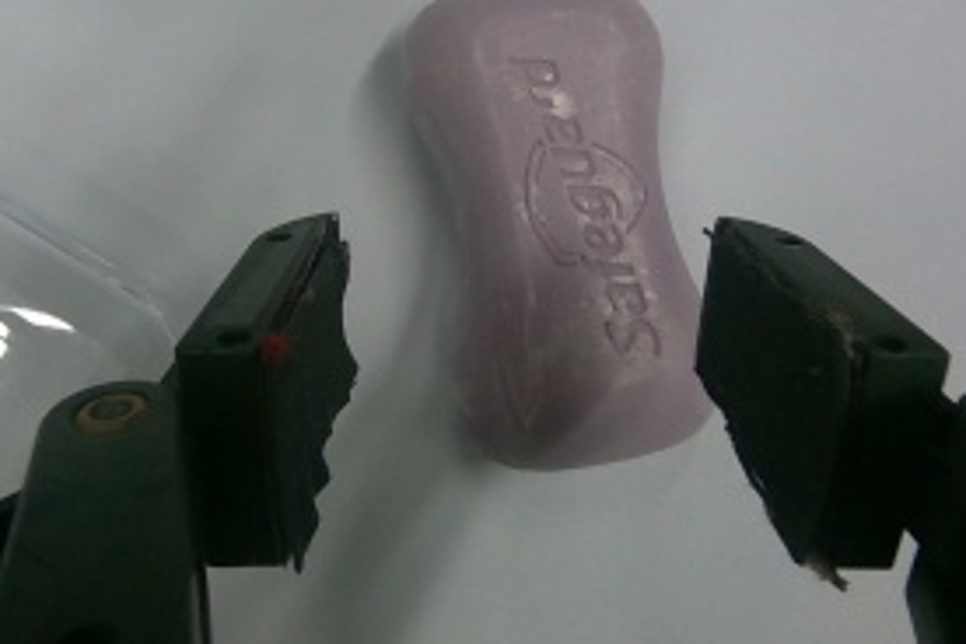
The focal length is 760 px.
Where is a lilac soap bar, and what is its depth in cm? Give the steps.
Position in the image: (533, 50)
Edge pixels: (459, 235), (663, 204)
Span in the image = √((663 - 459)² + (235 - 204)²) = 206 px
True span ≈ 3.8 cm
Distance = focal length × true span / span in the image = 760 × 3.8 / 206 = 14.0 cm
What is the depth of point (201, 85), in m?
0.161
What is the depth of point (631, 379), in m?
0.131
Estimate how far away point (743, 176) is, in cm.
17.0
